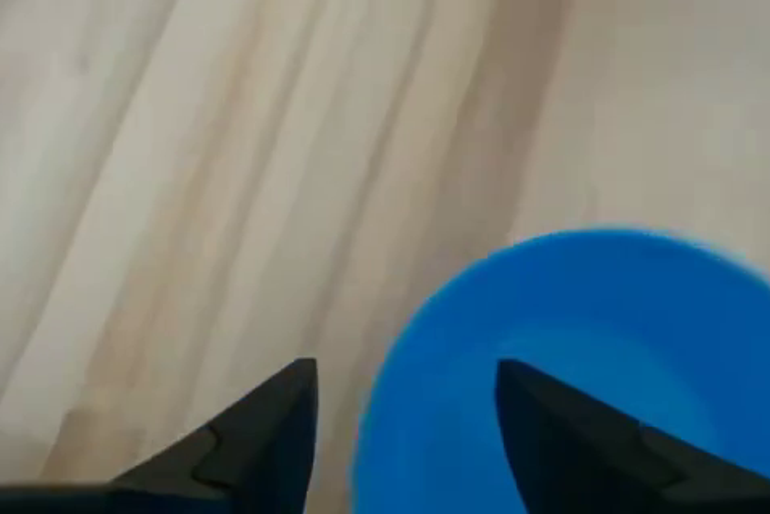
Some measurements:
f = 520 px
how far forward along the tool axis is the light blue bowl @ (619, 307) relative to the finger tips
About 2.0 in.
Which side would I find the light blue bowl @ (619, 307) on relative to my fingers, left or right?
Right.
